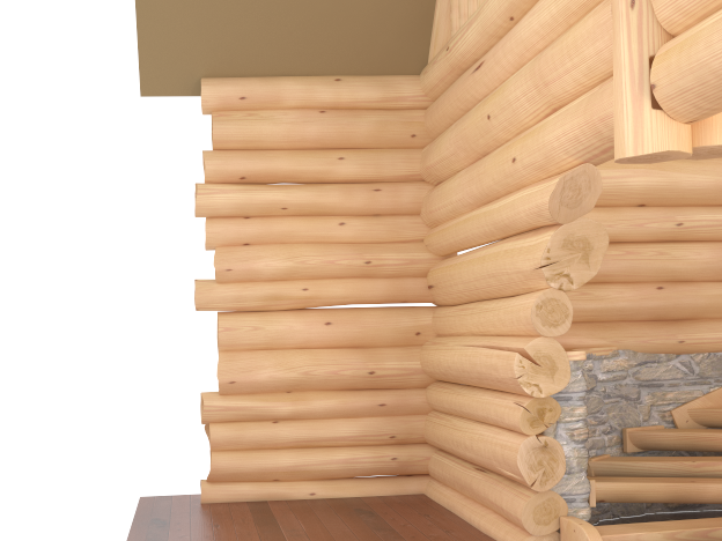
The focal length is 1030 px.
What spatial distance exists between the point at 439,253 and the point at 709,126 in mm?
5114

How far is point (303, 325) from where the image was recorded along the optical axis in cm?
1062

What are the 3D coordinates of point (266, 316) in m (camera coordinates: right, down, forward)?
(-0.98, 0.48, 10.65)

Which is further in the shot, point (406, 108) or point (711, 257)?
point (406, 108)

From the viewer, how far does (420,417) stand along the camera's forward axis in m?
10.8

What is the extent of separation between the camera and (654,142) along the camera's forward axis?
5.59 meters

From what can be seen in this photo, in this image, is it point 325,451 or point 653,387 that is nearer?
point 653,387

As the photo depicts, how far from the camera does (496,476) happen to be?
8.72m

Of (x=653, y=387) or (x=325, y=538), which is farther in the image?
(x=653, y=387)

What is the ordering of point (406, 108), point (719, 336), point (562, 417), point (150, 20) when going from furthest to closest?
point (406, 108), point (150, 20), point (719, 336), point (562, 417)

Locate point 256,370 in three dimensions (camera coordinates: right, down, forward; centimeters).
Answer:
(-107, 103, 1043)

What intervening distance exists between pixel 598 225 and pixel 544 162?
62cm

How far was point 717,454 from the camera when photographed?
937 centimetres

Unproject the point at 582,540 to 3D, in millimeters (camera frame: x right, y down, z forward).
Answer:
(1585, 1937, 7368)

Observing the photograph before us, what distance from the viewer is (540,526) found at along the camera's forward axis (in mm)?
7705

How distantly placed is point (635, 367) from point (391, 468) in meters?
2.80

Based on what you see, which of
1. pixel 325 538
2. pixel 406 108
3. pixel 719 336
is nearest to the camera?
pixel 325 538

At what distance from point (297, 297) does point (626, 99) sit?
5504mm

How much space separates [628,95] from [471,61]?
393cm

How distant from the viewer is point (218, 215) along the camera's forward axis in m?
10.5

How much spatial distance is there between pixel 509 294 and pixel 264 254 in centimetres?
299

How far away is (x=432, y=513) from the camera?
373 inches

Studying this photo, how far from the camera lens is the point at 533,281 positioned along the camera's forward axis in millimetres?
7831
